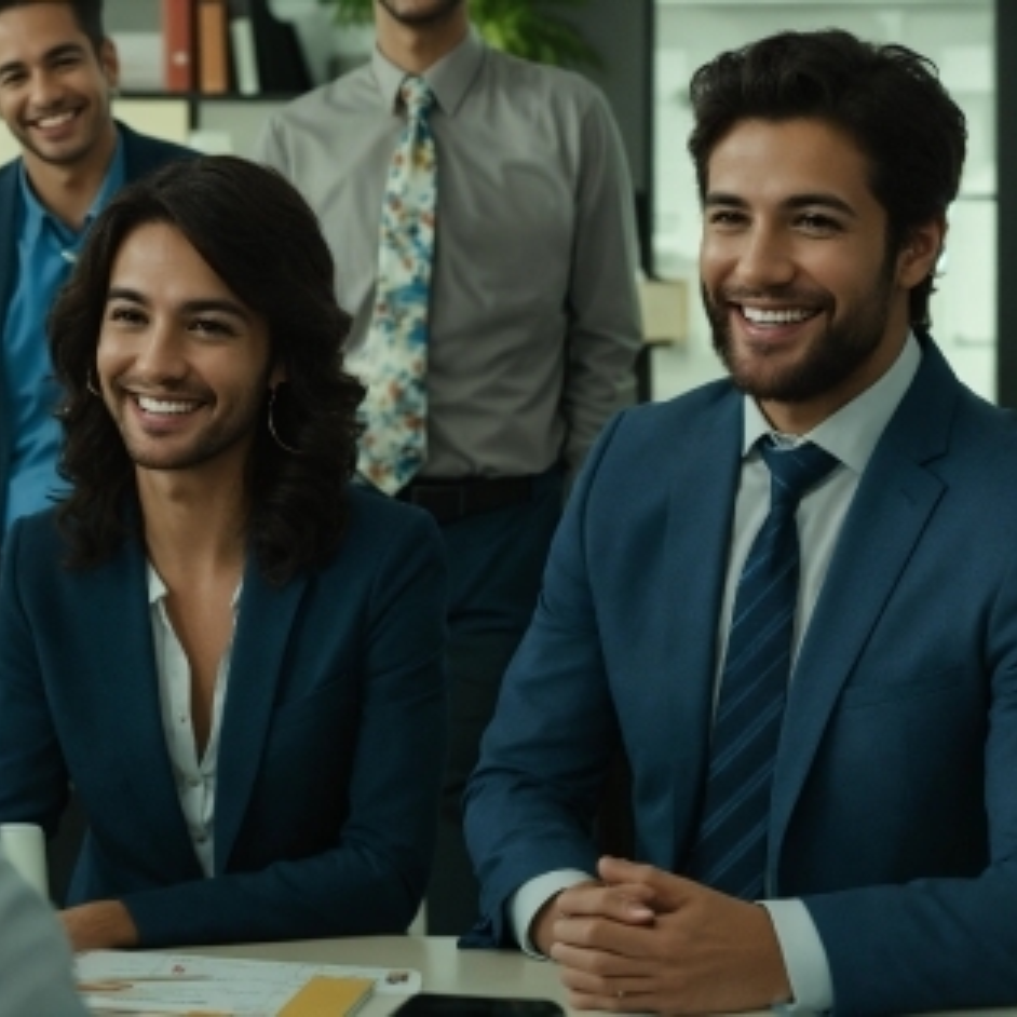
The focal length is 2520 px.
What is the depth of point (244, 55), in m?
7.793
